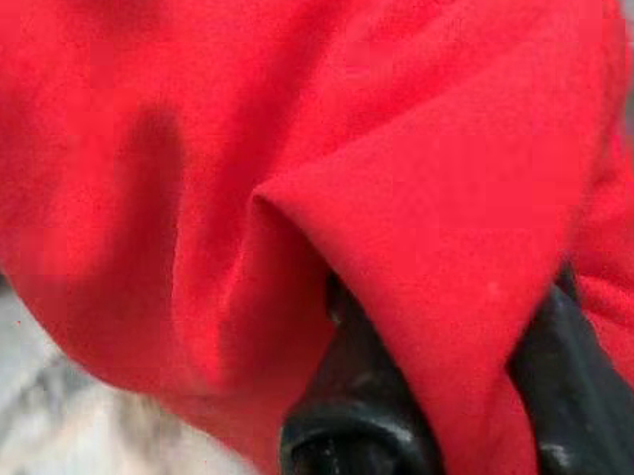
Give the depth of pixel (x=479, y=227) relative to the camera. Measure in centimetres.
5.7 centimetres
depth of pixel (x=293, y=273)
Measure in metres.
0.075 metres
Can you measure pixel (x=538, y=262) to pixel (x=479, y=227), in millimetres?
7 millimetres
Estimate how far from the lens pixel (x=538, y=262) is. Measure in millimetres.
57 millimetres
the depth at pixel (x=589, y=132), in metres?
0.061 metres
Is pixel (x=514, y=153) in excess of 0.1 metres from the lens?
No
